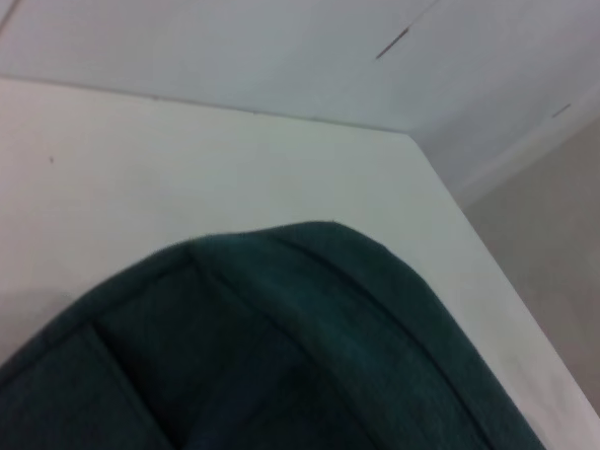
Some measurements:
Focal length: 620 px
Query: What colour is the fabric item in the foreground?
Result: Dark green
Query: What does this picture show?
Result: A dark green fabric item with seams lies on a white surface beside a pale wall.
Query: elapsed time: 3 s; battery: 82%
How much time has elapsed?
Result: 3 s
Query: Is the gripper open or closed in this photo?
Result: No gripper is clearly visible
Query: Measured from the camera, is the white table at (181,174) farther than the spot at pixel (503,233)? Yes or no?
Result: no
